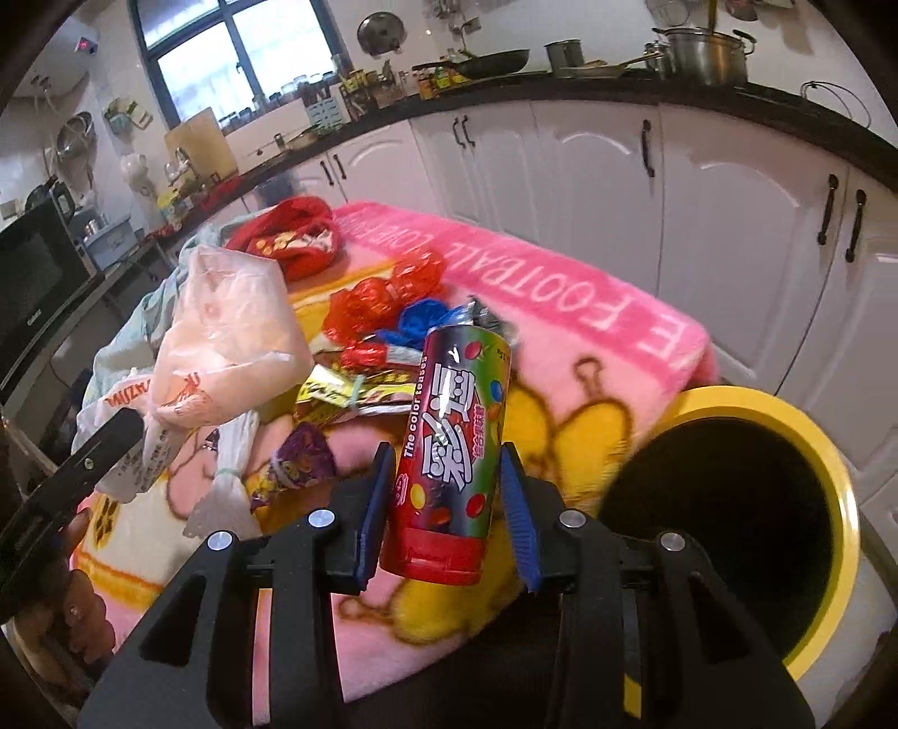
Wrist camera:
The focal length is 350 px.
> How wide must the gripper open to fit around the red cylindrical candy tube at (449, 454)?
29mm
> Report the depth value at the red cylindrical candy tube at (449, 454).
Depth: 94mm.
